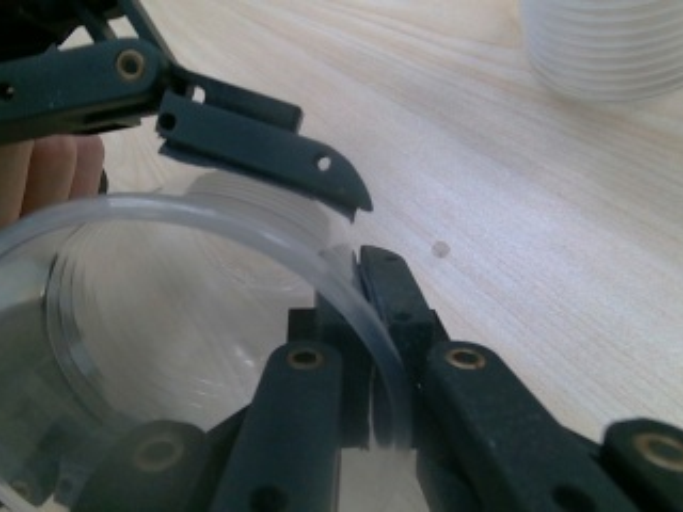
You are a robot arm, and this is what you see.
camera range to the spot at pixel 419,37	0.216 m
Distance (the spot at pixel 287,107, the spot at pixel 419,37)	0.155 m
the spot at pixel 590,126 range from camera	0.165 m
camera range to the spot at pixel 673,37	0.143 m
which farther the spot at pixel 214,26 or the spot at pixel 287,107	the spot at pixel 214,26
